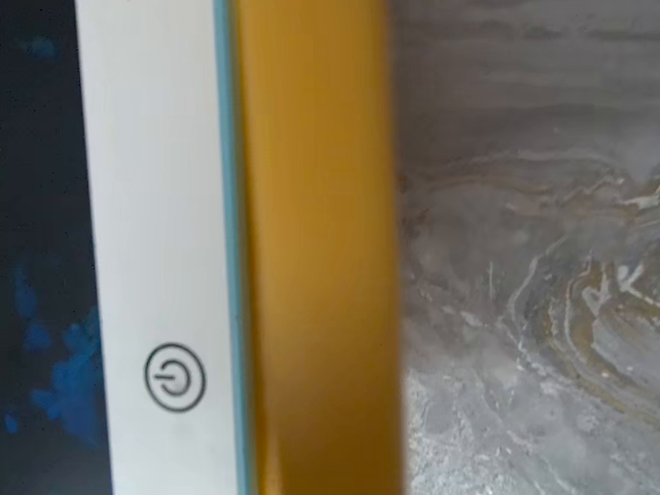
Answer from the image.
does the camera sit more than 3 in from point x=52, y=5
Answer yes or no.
Yes.

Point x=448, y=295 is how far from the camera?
About 19.5 cm from the camera.

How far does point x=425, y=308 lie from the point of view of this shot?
It's about 19.8 cm away.

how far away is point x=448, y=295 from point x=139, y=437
10.8 cm or so.

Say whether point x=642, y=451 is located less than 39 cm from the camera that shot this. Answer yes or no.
Yes.

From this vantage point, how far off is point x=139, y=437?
Approximately 13.3 cm.

